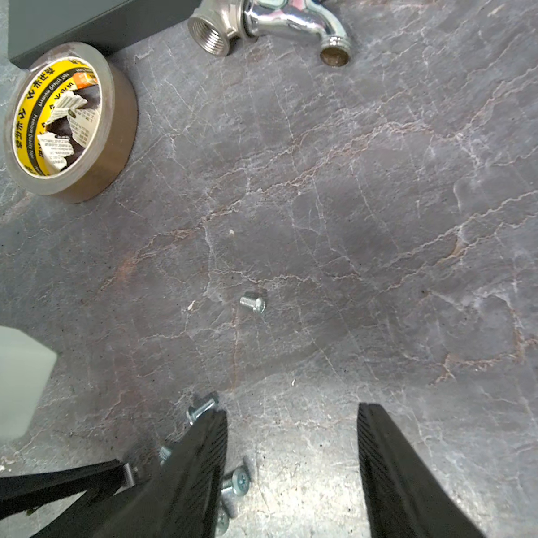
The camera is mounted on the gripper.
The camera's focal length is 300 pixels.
Question: Which is nearer the fingertip pads, the lone screw located at (252, 304) or the chrome tap fitting located at (272, 23)? Tell me briefly.
Answer: It's the lone screw that's closer.

